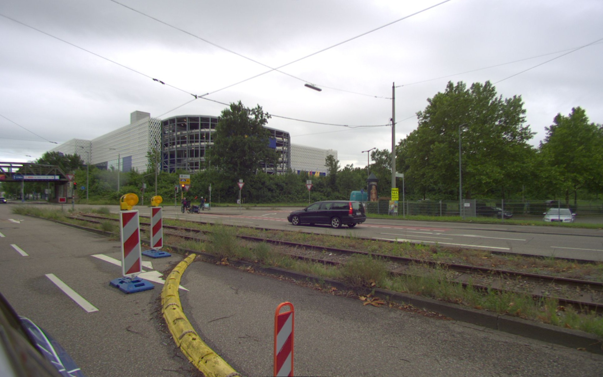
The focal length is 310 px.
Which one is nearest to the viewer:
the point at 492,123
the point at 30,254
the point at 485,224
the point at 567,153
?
the point at 30,254

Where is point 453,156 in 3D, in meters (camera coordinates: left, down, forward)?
(-17.09, -3.26, 34.18)

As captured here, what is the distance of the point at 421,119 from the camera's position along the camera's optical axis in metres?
39.8

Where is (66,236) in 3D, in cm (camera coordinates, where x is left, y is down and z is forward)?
(923, 191, 1253)

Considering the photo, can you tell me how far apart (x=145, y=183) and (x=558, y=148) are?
239ft

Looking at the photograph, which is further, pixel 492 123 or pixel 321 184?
pixel 321 184

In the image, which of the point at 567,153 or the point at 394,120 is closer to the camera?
the point at 394,120

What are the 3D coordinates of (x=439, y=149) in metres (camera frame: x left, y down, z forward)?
(-15.52, -4.00, 34.18)

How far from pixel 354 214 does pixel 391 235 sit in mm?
2555

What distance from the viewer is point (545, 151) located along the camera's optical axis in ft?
139

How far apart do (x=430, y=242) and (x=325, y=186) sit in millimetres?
65861

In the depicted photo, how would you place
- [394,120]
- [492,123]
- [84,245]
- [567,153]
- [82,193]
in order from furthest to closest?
[82,193]
[567,153]
[492,123]
[394,120]
[84,245]

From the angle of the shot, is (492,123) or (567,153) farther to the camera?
(567,153)

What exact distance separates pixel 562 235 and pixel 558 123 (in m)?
36.5

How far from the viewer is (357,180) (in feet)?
224

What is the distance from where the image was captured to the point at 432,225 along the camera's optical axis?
18.5 metres

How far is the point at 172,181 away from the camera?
6960cm

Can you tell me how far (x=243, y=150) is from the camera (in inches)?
2438

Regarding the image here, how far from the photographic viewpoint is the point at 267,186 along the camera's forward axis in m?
72.5

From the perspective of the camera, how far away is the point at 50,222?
1892 cm

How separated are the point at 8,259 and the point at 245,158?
180 feet

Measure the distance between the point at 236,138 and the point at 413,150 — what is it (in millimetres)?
37701

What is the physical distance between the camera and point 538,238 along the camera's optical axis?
1255cm
